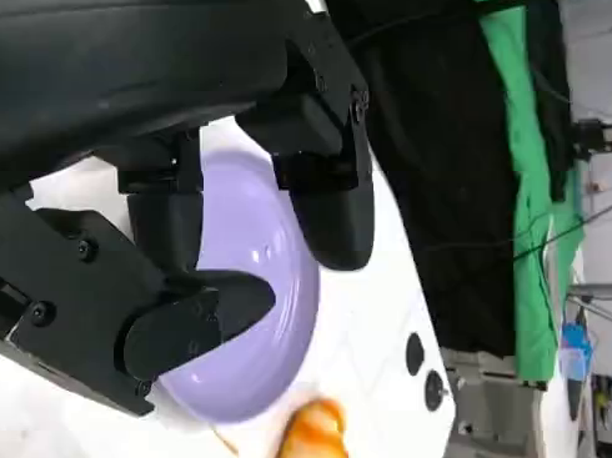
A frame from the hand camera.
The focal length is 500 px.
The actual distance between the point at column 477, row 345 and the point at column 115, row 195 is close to 944 mm.
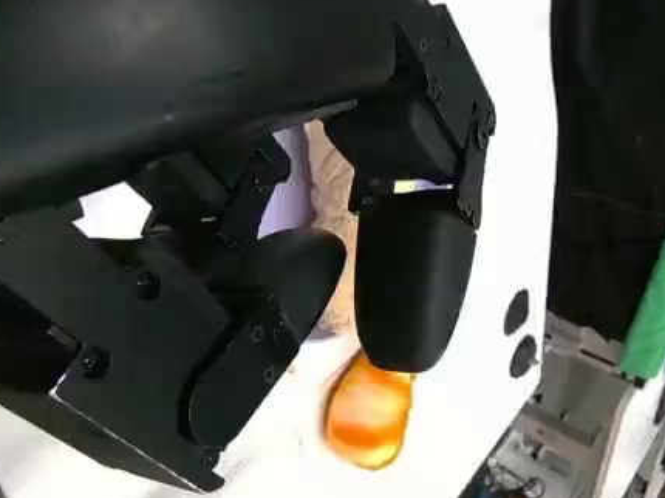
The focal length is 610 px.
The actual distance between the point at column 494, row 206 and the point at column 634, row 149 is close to 457 mm.
